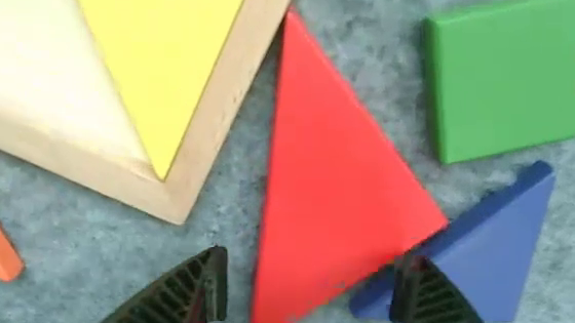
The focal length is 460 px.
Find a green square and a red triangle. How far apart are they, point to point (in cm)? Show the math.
Green square: at (503, 71), depth: about 10.5 cm
Red triangle: at (330, 193), depth: about 11.8 cm
Difference across the image: about 4.6 cm
Depth difference = 11.8 - 10.5 = 1.3 cm
Distance = sqrt(difference across the image^2 + depth difference^2) = sqrt(4.6^2 + 1.3^2) = 4.8 cm
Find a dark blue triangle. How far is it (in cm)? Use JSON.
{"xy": [484, 255], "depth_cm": 12.3}
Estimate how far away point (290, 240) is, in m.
0.12
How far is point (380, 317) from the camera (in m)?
0.13
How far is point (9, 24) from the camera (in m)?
0.11
